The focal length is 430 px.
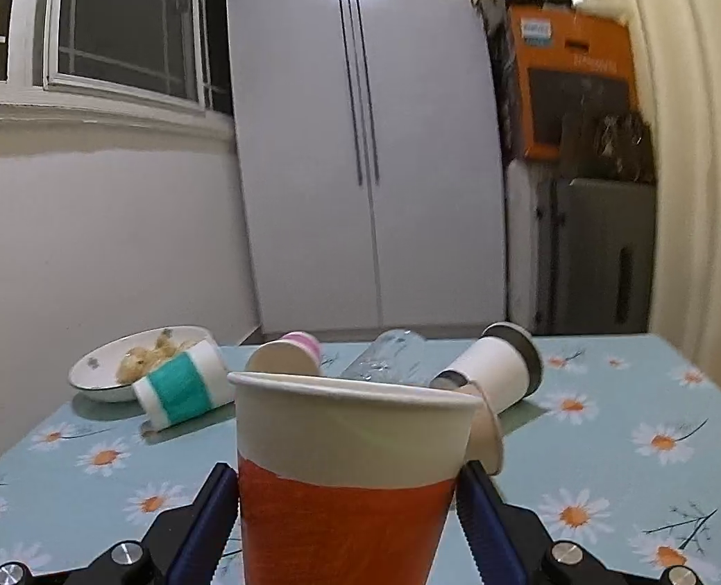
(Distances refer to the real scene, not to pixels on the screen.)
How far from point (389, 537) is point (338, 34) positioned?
5.730 ft

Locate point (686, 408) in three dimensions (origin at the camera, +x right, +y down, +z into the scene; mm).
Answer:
(329, 98, 323)

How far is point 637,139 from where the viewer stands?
1.003 meters

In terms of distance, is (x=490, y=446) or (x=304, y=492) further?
(x=490, y=446)

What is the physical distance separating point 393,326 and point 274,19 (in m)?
1.379

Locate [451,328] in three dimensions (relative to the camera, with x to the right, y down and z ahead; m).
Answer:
(0.364, 0.140, 1.683)

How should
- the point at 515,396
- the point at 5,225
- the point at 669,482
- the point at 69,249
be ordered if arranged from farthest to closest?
the point at 69,249, the point at 5,225, the point at 515,396, the point at 669,482

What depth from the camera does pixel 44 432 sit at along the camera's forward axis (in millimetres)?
375

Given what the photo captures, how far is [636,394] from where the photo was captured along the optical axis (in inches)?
14.30

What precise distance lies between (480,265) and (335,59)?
980 millimetres

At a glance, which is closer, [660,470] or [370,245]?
[660,470]

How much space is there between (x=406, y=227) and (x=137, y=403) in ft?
4.289

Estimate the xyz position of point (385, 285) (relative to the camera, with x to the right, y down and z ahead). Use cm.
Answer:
(9.8, -2.9, 167.5)

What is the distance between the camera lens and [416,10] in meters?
1.395

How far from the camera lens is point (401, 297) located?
66.09 inches

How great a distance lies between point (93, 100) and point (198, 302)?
0.746m

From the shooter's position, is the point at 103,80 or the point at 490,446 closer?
the point at 490,446

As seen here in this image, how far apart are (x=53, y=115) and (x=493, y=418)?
969 mm

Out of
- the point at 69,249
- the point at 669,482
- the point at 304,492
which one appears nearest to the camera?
the point at 304,492

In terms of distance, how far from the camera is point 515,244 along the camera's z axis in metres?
1.538

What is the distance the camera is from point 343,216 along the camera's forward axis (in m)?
1.631

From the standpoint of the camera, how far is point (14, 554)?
19.4cm

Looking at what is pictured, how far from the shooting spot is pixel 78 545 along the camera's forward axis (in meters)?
0.216
